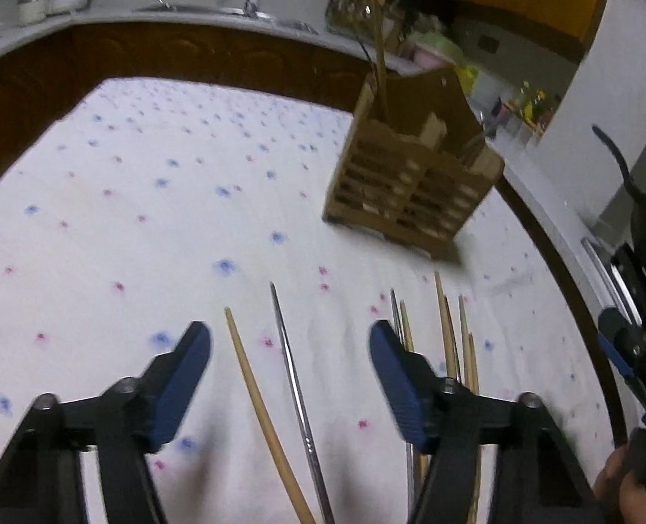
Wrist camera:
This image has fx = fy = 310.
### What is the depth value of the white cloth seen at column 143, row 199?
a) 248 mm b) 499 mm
a

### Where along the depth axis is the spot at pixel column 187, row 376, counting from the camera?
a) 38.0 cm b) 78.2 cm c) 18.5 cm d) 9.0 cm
d

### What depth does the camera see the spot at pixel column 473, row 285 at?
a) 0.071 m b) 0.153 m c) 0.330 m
c

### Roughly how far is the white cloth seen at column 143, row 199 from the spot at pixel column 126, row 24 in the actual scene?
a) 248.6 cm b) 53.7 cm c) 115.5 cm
c

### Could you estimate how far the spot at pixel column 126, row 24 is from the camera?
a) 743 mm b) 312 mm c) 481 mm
a

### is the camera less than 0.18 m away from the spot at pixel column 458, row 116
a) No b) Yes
a

